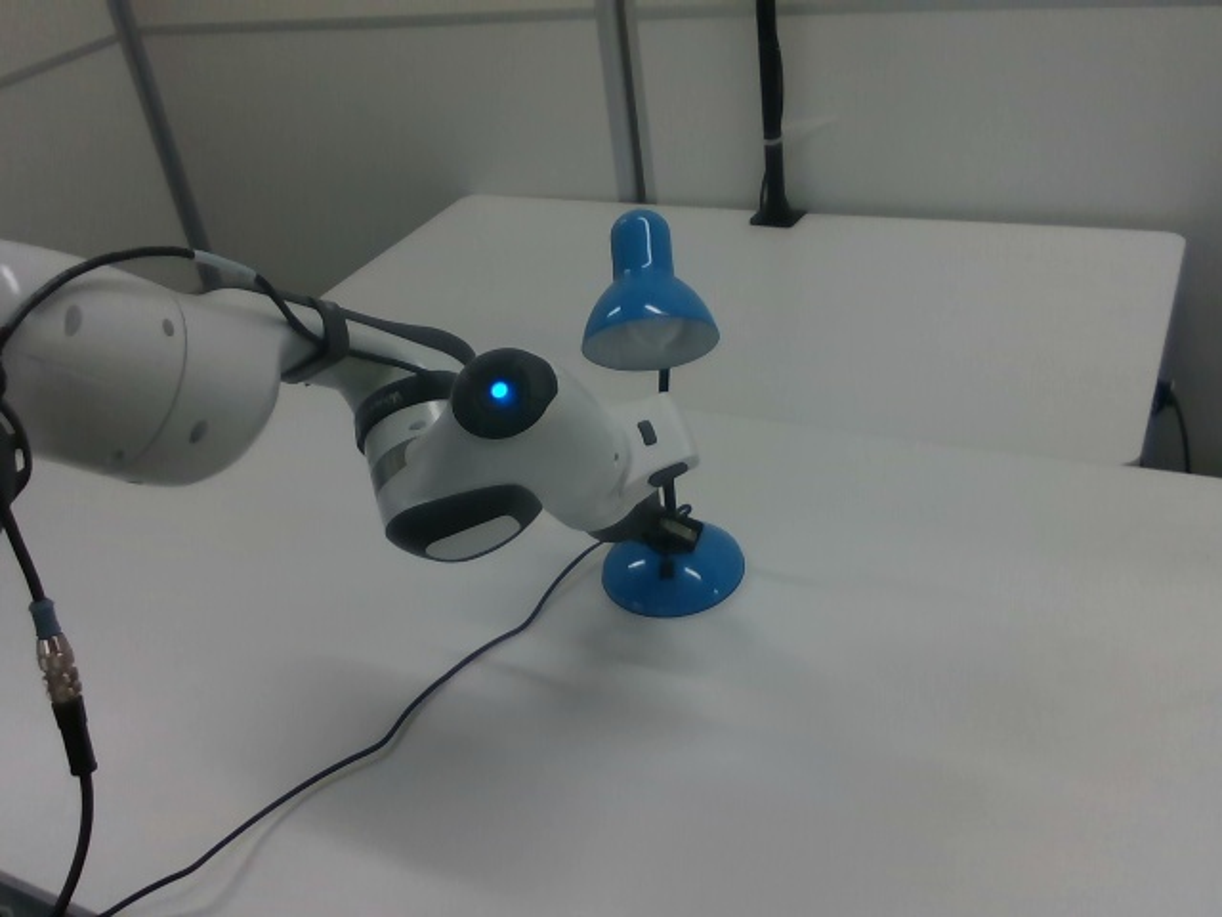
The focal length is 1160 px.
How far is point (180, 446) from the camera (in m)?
0.627
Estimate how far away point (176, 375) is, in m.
0.612
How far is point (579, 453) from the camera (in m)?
0.801
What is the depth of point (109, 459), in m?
0.616
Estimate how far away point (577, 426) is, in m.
0.788
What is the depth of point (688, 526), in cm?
98.4
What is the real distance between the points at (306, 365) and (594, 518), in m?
0.240
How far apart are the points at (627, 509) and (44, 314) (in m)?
0.452
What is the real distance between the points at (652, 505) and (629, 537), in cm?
3.3
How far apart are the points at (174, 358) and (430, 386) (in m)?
0.249
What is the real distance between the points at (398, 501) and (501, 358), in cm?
12.5
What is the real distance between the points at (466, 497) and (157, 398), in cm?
24.3
